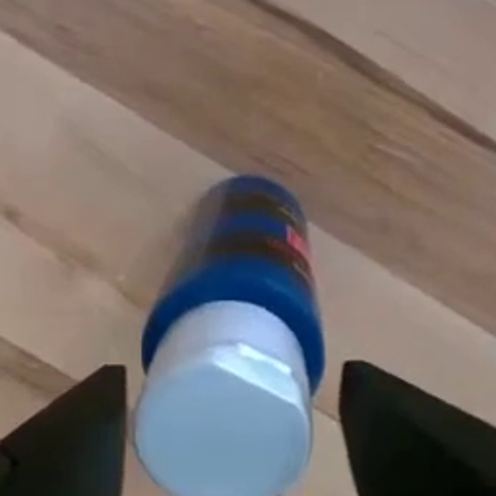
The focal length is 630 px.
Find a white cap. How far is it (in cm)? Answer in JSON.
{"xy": [221, 415], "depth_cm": 9.2}
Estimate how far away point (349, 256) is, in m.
0.182
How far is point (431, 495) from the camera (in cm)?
7.5
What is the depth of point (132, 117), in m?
0.177
